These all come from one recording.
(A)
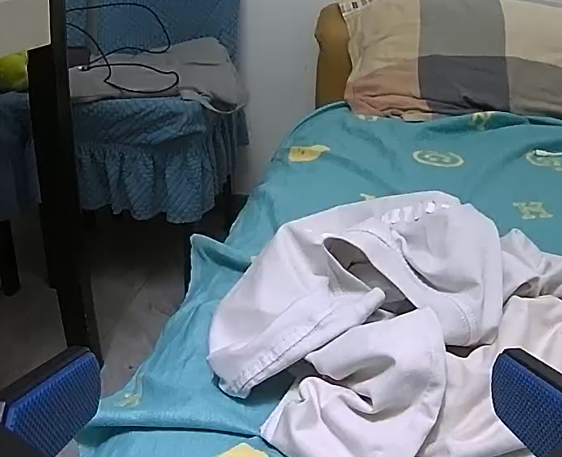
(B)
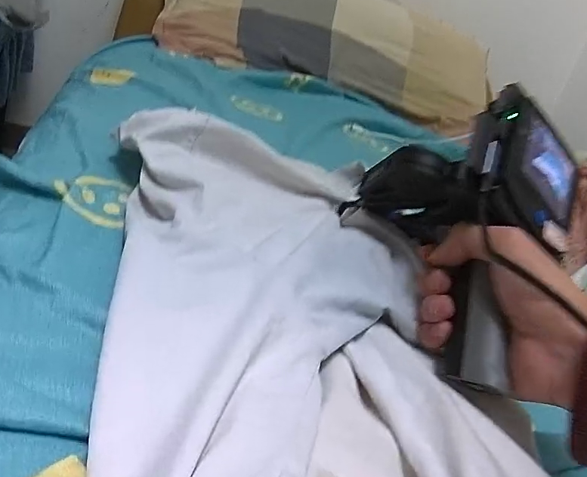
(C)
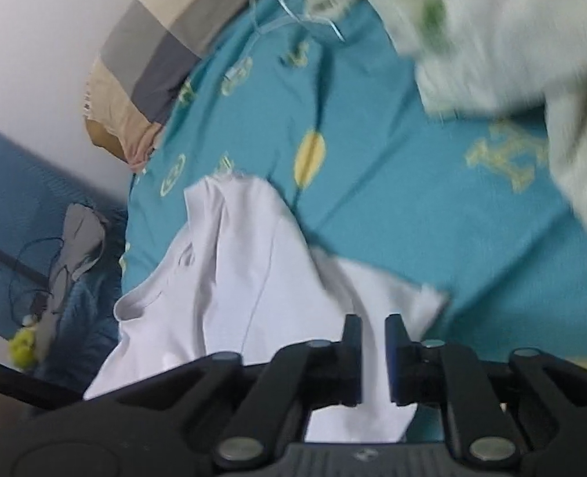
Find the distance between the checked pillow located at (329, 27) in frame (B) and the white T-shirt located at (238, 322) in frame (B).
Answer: 0.870 m
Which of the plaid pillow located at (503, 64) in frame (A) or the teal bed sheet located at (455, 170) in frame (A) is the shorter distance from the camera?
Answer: the teal bed sheet
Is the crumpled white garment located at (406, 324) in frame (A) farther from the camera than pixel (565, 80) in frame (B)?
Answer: nope
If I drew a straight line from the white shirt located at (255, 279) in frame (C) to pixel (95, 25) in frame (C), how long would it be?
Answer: 1.032 m
